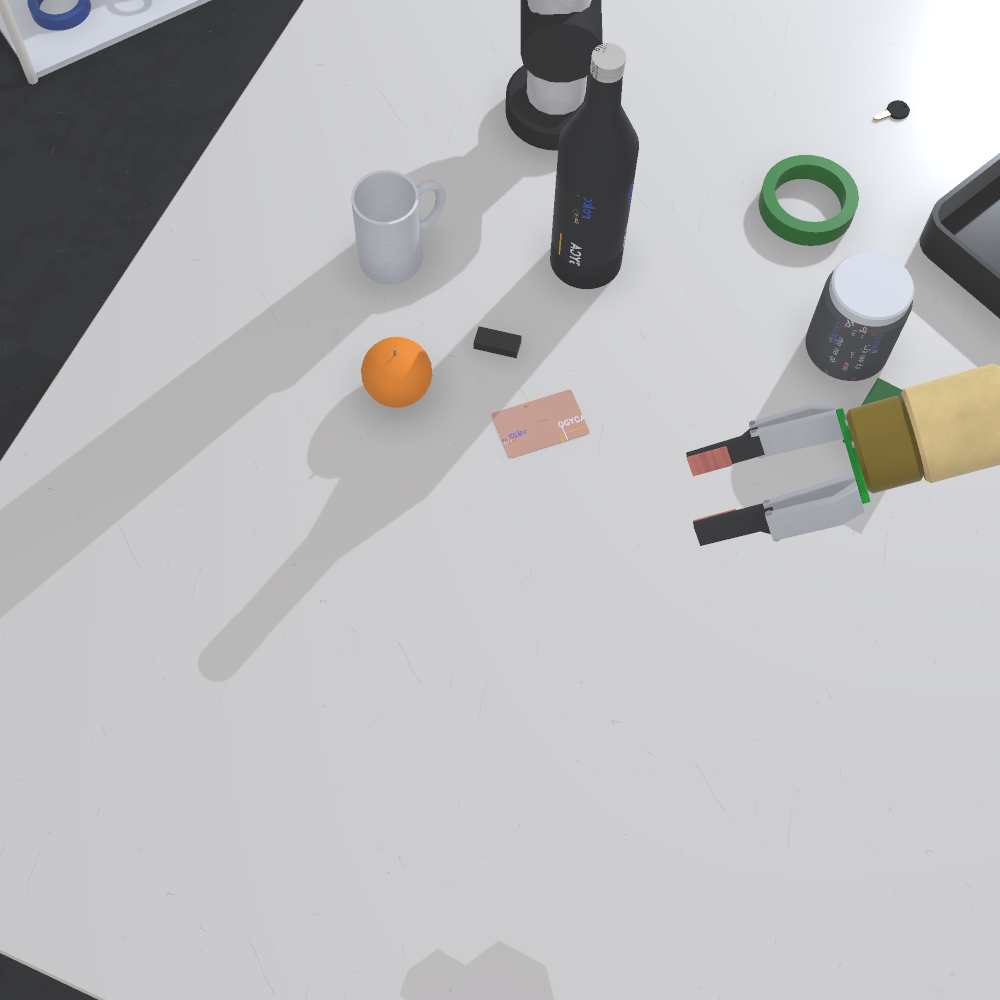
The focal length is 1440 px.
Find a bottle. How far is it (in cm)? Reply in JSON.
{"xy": [594, 179], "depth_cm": 135.2}
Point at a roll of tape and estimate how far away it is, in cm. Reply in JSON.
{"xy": [817, 173], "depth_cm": 156.8}
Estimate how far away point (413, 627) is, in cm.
134.5
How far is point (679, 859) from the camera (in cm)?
125.4
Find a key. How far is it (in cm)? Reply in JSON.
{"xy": [894, 111], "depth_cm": 161.9}
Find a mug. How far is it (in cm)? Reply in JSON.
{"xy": [397, 239], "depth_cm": 144.6}
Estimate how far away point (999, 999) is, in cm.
120.7
